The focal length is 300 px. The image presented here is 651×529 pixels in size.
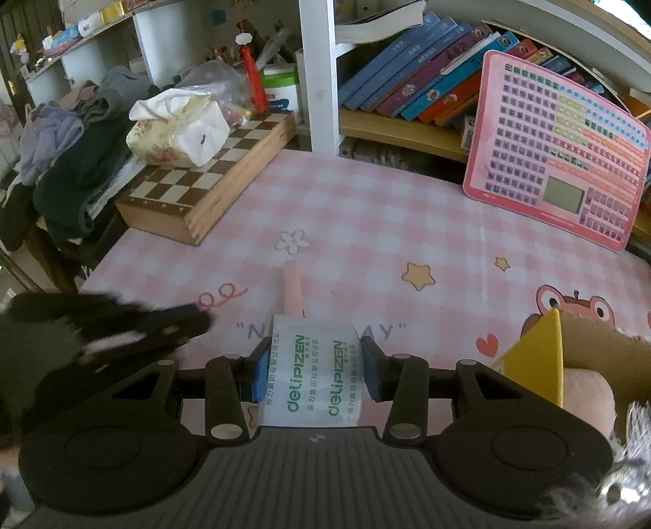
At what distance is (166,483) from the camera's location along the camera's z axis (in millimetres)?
38

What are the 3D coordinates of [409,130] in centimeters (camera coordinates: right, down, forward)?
(14.9, -22.0, 42.3)

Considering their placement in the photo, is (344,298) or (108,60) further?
(108,60)

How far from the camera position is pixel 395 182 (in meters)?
0.399

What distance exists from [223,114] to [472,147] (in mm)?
361

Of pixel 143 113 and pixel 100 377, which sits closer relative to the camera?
pixel 100 377

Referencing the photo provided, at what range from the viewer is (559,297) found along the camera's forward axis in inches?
10.65

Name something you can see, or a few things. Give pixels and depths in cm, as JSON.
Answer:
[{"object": "yellow cardboard box", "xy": [537, 366], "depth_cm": 13.8}, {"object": "pink checked tablecloth", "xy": [386, 228], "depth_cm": 34.6}]

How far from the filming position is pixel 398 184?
1.303 feet

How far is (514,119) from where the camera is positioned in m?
0.302

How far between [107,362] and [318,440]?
0.129m

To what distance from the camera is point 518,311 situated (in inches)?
10.44

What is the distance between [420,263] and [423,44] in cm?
32.6

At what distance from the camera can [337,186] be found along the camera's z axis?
398 mm

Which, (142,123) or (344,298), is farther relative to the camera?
(142,123)

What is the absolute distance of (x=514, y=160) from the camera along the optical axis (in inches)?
12.86

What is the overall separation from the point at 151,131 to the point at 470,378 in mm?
422

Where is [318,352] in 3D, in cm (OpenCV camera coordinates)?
(0.2, 3.4, 12.4)
